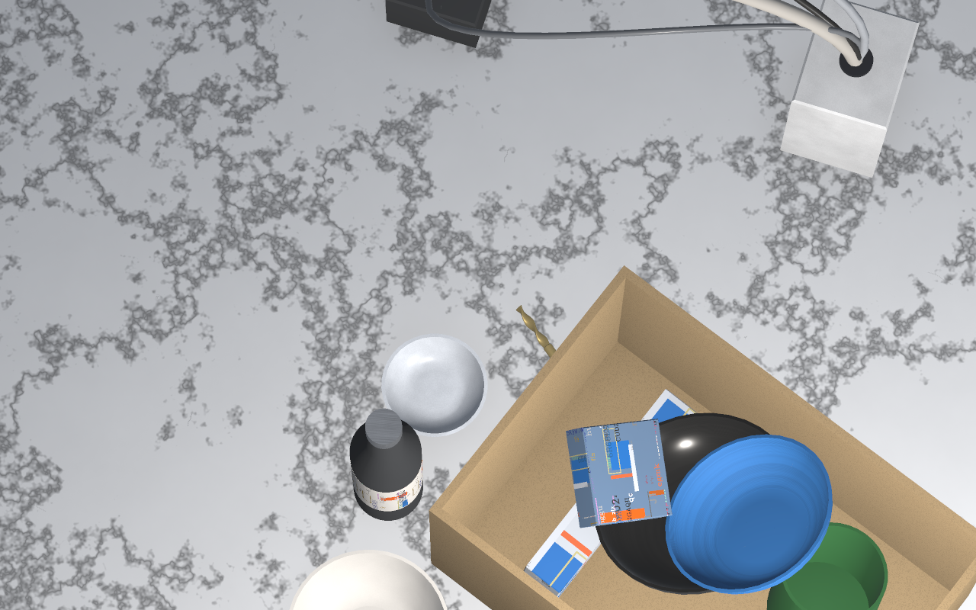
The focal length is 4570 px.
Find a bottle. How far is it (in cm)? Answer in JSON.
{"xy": [386, 466], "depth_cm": 376.2}
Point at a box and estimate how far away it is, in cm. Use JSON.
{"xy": [618, 473], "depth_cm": 372.4}
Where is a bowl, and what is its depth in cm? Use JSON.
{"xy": [435, 384], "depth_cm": 394.8}
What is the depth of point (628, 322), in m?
3.874
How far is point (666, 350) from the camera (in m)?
3.864
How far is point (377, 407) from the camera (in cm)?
394.7
